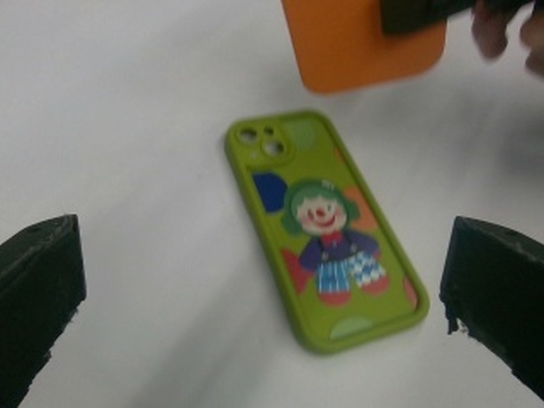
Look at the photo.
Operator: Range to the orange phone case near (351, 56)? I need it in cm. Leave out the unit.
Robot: 20
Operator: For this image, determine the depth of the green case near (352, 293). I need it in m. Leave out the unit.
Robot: 0.19
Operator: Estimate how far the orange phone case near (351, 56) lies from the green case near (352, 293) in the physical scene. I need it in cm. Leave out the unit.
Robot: 13
